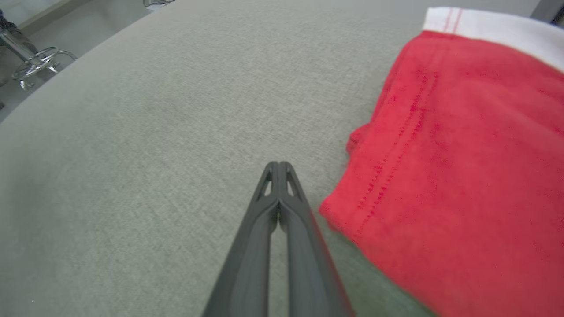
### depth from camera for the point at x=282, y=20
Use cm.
27.0 cm

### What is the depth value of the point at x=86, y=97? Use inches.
9.6 in

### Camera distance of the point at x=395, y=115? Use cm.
10.1 cm

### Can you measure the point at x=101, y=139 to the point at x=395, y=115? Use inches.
9.5 in

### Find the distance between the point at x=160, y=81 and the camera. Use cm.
22.9 cm

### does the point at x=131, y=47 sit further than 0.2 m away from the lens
yes

